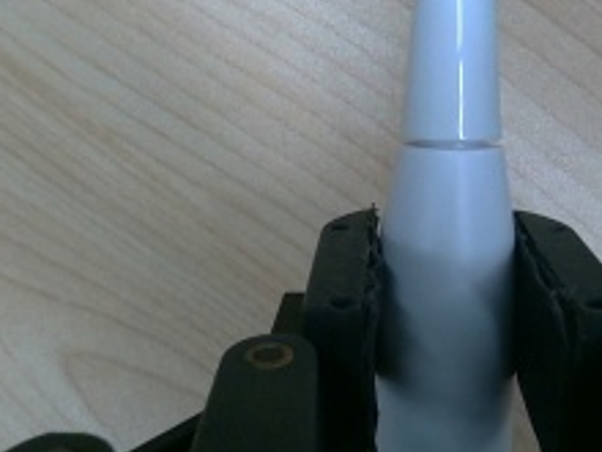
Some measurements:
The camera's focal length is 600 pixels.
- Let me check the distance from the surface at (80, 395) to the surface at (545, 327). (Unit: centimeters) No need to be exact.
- Roughly 11 cm
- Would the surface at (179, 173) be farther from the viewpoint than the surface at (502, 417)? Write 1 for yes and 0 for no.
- 1
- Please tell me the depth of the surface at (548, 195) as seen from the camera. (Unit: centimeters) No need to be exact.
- Roughly 12 cm
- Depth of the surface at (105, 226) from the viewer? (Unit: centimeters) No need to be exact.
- Roughly 14 cm
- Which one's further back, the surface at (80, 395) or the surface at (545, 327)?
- The surface at (80, 395)
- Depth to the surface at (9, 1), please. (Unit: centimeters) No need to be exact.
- Roughly 14 cm
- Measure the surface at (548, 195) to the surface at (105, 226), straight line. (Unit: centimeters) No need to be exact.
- Roughly 10 cm
